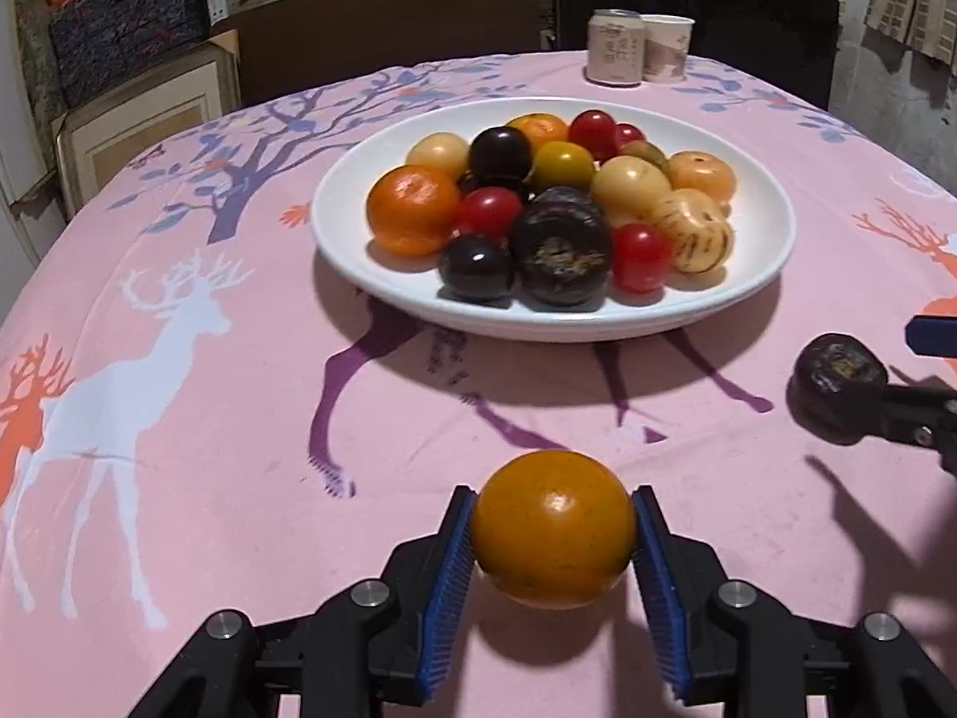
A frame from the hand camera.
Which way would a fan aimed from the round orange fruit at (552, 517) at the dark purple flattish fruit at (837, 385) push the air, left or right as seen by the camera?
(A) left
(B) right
B
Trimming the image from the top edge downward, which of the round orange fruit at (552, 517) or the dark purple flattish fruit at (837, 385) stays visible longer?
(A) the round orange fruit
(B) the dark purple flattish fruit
A
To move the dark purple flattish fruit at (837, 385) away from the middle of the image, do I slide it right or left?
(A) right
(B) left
A
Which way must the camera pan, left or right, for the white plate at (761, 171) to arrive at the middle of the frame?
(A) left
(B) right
B
